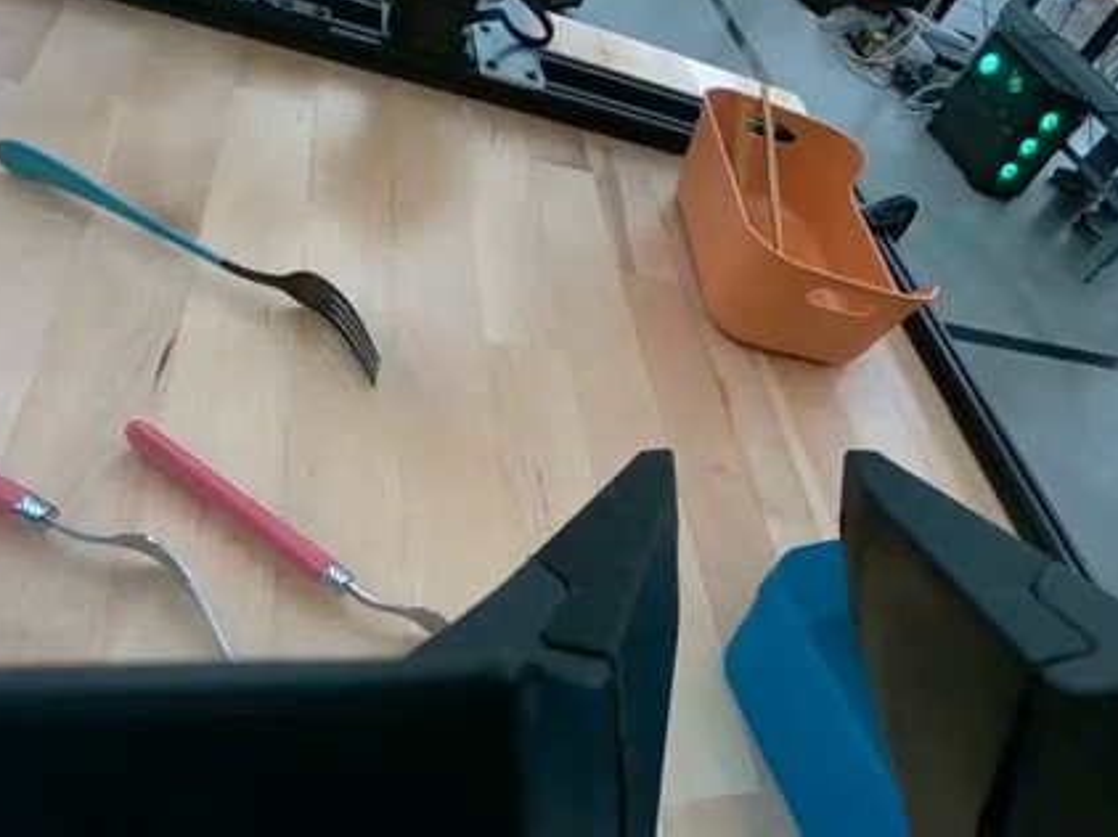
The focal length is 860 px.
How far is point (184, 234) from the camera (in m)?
0.418
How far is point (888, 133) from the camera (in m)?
3.565
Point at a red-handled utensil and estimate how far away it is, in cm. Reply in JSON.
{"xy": [157, 448], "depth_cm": 32.4}
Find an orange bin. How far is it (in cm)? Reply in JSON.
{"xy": [804, 297], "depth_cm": 51.5}
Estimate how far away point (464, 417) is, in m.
0.416
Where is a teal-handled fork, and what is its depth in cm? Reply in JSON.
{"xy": [22, 157], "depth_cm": 39.1}
